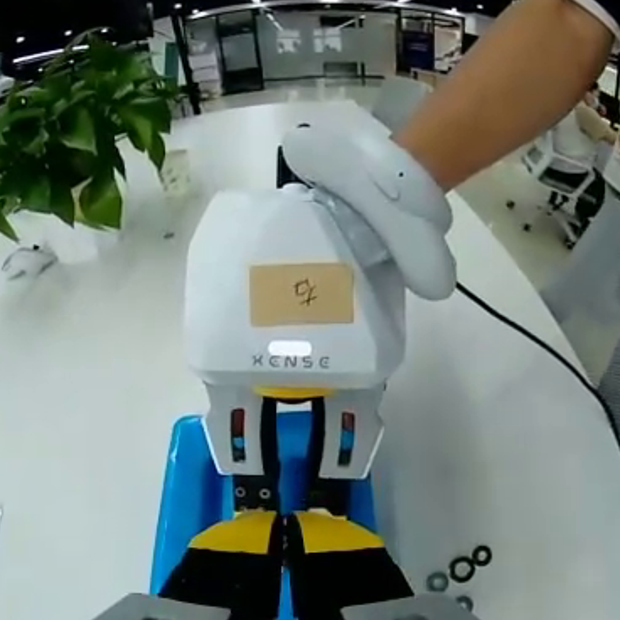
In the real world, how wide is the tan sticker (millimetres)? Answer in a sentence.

The physical width of the tan sticker comes out to 15 mm.

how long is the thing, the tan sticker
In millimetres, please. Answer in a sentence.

In the real world, the longest dimension of the tan sticker is about 25 mm.

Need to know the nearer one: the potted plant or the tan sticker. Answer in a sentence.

Between the potted plant and the tan sticker, the one that comes first in depth is the tan sticker.

